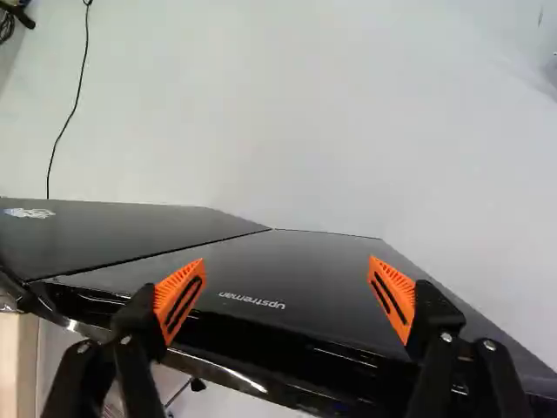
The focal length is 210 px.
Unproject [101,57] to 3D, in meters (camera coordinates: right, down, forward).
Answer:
(-1.210, -1.047, 1.313)

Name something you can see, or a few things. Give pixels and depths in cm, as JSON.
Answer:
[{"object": "floor", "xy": [305, 113], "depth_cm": 93.9}]

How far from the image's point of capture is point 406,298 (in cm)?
12.8

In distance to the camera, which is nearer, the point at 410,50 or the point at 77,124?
the point at 410,50

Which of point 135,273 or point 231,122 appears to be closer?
point 135,273

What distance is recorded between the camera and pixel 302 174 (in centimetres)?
94.6

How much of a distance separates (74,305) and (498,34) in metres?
1.403

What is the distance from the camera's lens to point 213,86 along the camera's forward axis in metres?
1.078

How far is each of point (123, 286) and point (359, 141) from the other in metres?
0.905

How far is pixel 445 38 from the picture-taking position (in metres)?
0.788

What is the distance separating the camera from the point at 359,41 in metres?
0.874

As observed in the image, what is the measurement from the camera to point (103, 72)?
4.293 feet

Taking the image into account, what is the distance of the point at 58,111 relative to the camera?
1.454m

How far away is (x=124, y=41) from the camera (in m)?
1.253

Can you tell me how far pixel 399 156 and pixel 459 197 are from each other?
0.880ft

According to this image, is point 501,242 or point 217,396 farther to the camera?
point 217,396

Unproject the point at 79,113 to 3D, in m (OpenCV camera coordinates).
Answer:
(-1.407, -0.710, 1.377)

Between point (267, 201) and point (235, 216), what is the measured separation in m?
0.178
